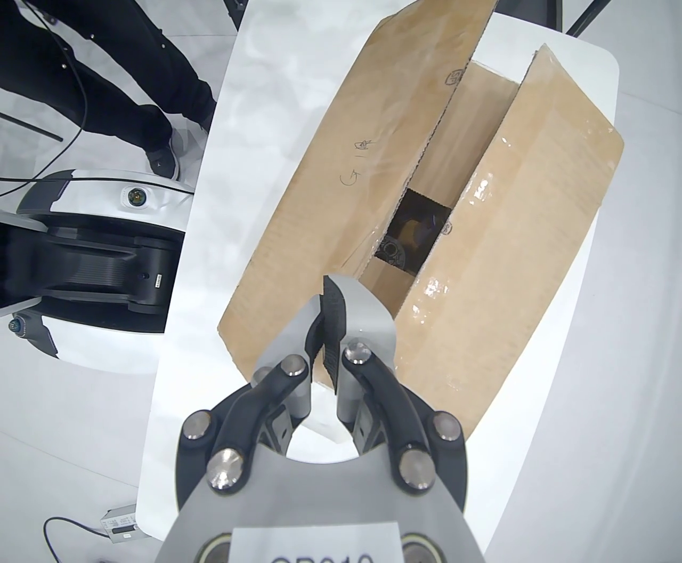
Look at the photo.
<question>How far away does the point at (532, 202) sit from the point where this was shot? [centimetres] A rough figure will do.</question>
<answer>Maybe 17 cm.</answer>
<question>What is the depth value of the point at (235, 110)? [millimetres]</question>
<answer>Around 381 mm.</answer>
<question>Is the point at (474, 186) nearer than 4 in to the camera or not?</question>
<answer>Nope</answer>
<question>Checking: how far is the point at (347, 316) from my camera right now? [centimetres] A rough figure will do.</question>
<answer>The camera is 9 cm from the point at (347, 316).</answer>
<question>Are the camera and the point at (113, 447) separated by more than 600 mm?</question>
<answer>Yep</answer>
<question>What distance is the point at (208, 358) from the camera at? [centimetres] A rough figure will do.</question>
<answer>40 cm.</answer>
